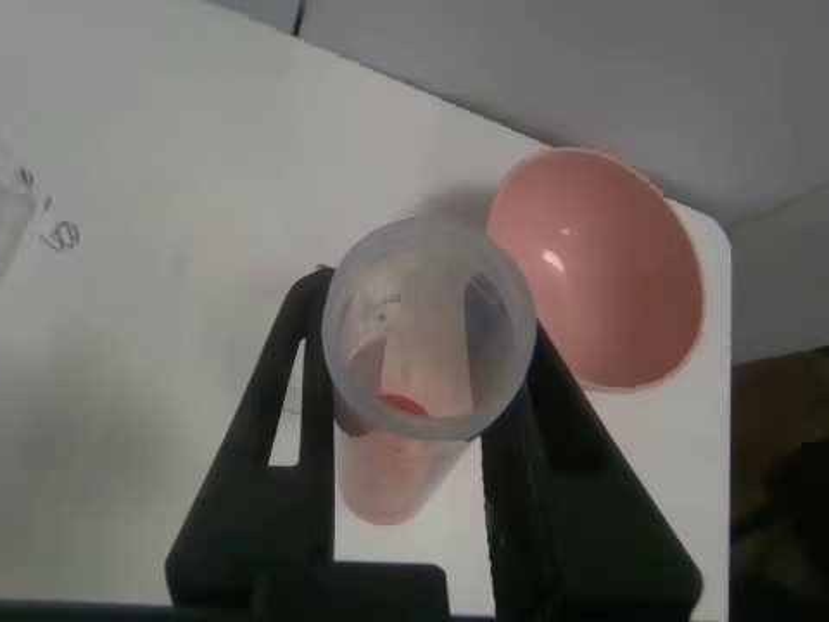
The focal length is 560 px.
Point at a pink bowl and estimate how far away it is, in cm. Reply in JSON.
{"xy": [588, 227], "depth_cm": 37.4}
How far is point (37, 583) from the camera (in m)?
0.263
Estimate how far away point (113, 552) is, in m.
0.275
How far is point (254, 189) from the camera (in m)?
0.349
